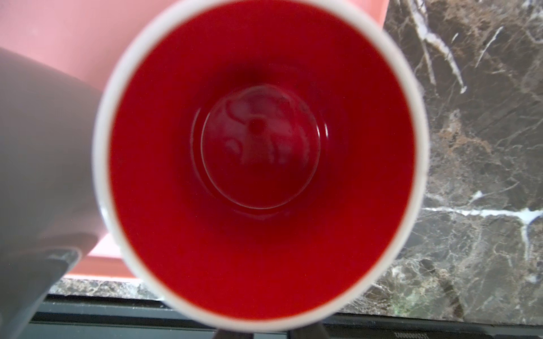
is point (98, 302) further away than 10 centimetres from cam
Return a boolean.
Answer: true
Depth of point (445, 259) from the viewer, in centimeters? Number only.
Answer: 16.7
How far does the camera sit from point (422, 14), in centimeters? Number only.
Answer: 12.3
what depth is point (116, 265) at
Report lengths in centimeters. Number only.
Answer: 13.1
